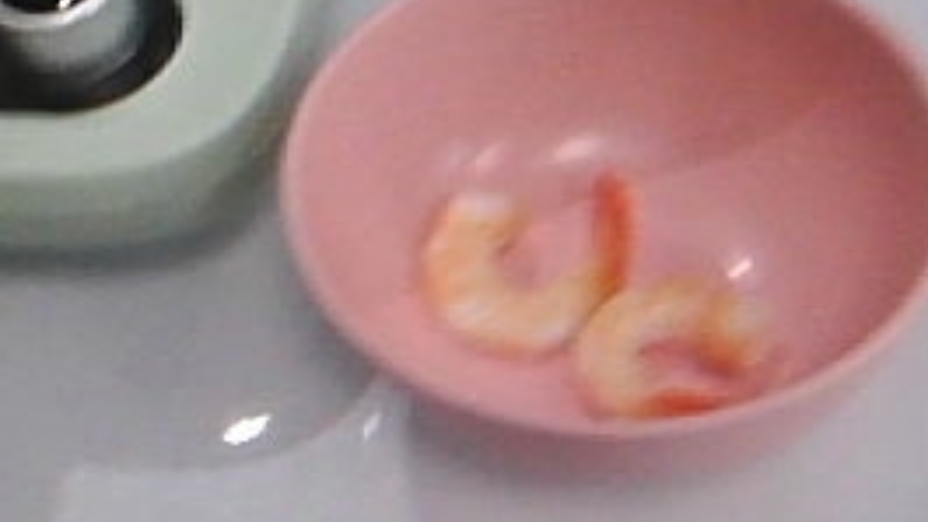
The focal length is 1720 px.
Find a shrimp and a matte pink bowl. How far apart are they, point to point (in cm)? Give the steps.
Shrimp: pixel (667, 352), depth ≈ 36.5 cm
Matte pink bowl: pixel (775, 127), depth ≈ 37.9 cm
Gap across the image ≈ 5.5 cm
Depth gap = 37.9 - 36.5 = 1.4 cm
Distance = √(gap across the image² + depth gap²) = √(5.5² + 1.4²) = 5.7 cm
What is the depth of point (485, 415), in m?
0.312
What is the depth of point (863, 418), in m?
0.365
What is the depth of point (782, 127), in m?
0.378
